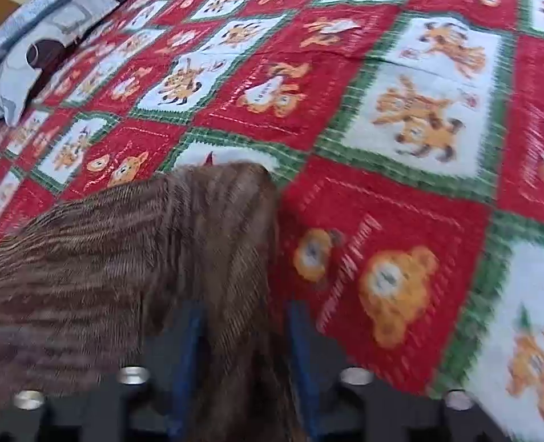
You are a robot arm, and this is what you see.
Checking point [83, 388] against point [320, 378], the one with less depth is point [320, 378].
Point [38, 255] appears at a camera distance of 14.2 cm.
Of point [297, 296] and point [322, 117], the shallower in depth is point [297, 296].
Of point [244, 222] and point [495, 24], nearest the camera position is point [244, 222].
